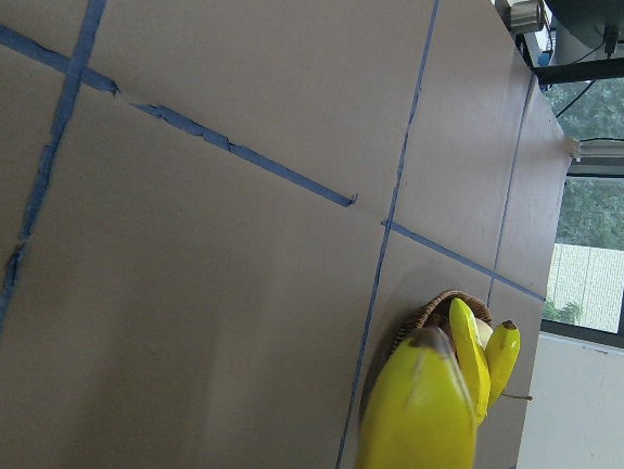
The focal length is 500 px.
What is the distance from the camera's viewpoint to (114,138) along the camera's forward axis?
32.7 cm

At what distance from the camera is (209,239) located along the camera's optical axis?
398 millimetres

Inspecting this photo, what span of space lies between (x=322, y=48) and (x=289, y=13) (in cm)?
5.2

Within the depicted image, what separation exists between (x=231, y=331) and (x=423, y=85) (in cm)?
40.2

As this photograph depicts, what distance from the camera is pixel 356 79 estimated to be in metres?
0.524

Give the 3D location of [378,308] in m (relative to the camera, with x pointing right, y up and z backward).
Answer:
(0.080, -0.090, -0.609)

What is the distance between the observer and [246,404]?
0.449 m

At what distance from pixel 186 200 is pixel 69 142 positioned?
93 millimetres

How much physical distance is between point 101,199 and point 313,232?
22.0cm

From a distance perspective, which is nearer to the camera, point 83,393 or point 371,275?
point 83,393

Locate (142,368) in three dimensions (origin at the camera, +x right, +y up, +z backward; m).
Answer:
(-0.120, -0.095, -0.363)

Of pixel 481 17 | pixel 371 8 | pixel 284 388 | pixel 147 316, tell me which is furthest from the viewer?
pixel 481 17

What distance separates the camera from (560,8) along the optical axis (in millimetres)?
916

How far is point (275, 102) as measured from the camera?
43.6 centimetres

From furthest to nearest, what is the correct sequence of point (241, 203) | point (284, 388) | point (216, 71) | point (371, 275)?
1. point (371, 275)
2. point (284, 388)
3. point (241, 203)
4. point (216, 71)

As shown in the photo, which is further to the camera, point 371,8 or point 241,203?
point 371,8

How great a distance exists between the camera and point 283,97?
44.4 centimetres

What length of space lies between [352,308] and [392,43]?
0.304 meters

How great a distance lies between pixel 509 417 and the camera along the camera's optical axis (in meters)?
1.088

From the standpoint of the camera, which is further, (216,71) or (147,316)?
(216,71)

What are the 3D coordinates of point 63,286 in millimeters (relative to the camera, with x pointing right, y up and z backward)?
(-152, -32, -313)

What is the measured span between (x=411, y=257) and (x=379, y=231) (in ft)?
0.307

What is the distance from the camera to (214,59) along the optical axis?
1.251 ft
